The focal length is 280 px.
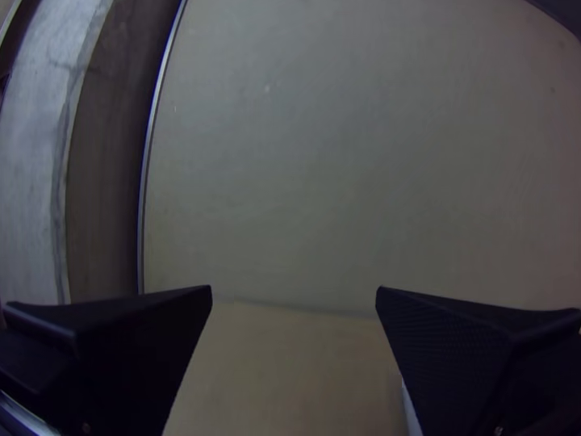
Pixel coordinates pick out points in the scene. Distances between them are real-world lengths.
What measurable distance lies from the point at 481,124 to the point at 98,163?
0.87 meters

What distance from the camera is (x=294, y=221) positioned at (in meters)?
0.58

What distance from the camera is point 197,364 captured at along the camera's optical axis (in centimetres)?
32.4

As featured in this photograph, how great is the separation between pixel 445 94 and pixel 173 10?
0.74m

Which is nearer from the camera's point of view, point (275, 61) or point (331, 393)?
point (331, 393)

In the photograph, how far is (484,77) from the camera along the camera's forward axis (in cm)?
51.9

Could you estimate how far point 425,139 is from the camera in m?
0.55

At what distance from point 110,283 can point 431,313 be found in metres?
0.67

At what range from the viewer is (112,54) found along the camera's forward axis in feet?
1.42

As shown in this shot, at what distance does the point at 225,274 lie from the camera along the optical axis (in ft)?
1.96

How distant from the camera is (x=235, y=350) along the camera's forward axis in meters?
0.38

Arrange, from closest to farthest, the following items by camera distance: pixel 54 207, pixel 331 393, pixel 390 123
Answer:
pixel 331 393 < pixel 54 207 < pixel 390 123

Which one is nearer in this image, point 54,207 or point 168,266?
point 54,207

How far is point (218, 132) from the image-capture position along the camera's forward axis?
58.3 centimetres

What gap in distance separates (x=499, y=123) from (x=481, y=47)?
229 mm

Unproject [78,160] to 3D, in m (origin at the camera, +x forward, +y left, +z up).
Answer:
(0.426, 0.419, 0.115)

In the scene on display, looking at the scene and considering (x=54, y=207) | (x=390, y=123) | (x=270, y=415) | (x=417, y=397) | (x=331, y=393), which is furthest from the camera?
(x=390, y=123)

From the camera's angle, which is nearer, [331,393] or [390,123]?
[331,393]

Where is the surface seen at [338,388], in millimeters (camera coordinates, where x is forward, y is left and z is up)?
(305, -61, -219)

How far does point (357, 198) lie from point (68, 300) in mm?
643

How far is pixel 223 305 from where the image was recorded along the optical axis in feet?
1.77

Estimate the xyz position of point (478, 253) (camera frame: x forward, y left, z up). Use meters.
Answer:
(0.540, -0.436, -0.083)

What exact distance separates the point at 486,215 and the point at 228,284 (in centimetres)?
61.6
